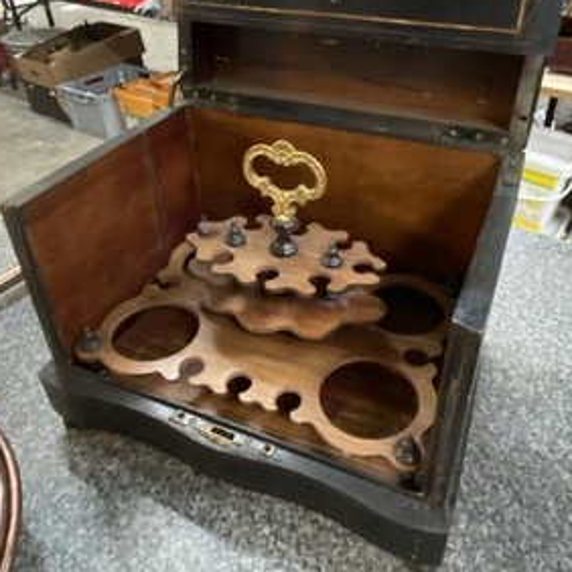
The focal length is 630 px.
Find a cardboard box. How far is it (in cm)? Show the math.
Pixel: (80, 53)
Edges: (15, 69), (140, 37)
Span in the image = sqrt((140 - 15)^2 + (69 - 37)^2) = 129 px
Physical span: about 51.0 cm
Distance from the camera = focal length * physical span / span in the image = 630 * 51.0 / 129 = 249.1 cm
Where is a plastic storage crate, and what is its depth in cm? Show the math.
Pixel: (96, 100)
Edges: (72, 124), (134, 65)
Span in the image = sqrt((134 - 72)^2 + (124 - 65)^2) = 86 px
Physical span: about 32.5 cm
Distance from the camera = focal length * physical span / span in the image = 630 * 32.5 / 86 = 238.1 cm
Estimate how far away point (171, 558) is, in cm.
99.6
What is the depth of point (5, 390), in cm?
121.2
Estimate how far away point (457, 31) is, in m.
1.004
